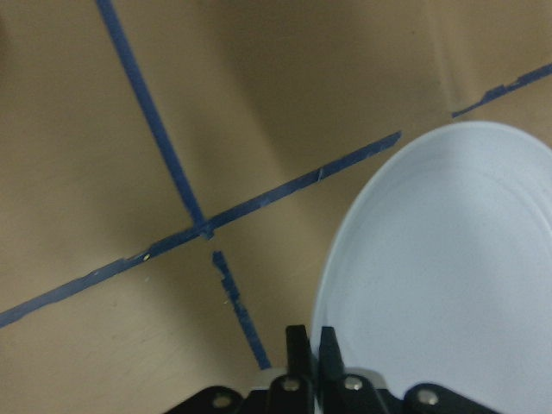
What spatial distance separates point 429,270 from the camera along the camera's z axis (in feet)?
0.68

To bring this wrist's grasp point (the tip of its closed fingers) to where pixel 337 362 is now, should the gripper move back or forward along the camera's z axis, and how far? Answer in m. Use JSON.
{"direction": "back", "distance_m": 0.032}

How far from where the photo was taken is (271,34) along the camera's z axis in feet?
0.94

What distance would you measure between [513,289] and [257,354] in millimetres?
200

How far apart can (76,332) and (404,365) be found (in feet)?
0.74

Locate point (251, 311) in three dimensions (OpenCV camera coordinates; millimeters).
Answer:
(-23, 85, 320)

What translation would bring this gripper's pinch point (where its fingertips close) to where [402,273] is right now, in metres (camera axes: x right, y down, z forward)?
(0.051, -0.024, 0.043)

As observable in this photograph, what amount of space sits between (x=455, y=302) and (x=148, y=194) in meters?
0.21

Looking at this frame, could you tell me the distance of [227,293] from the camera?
0.31 m

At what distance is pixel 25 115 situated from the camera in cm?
25.4

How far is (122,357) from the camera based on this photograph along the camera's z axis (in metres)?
0.30

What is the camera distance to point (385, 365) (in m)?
0.20

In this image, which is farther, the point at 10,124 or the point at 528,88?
the point at 528,88

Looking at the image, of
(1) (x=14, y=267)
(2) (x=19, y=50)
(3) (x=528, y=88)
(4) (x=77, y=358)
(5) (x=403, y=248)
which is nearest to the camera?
(5) (x=403, y=248)

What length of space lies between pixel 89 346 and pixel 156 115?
17.4 centimetres

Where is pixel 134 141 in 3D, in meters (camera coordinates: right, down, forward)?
(-0.099, -0.044, 0.274)

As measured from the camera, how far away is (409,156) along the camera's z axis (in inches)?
7.43

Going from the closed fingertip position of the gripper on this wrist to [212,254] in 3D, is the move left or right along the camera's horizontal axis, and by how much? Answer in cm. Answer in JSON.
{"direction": "left", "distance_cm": 6.3}

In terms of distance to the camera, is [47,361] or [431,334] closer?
[431,334]

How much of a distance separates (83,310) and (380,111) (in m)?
0.27

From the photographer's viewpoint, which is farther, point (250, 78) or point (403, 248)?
point (250, 78)

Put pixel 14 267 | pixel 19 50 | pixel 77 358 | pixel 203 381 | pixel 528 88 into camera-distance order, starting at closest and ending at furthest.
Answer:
pixel 19 50
pixel 14 267
pixel 77 358
pixel 203 381
pixel 528 88

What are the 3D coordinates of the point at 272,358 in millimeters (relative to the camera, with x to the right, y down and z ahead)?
(-6, 127, 333)

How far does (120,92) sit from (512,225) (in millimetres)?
250

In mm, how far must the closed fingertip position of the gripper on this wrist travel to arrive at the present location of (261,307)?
165

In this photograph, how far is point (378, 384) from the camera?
0.505 feet

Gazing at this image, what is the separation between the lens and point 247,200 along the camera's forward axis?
30.3 centimetres
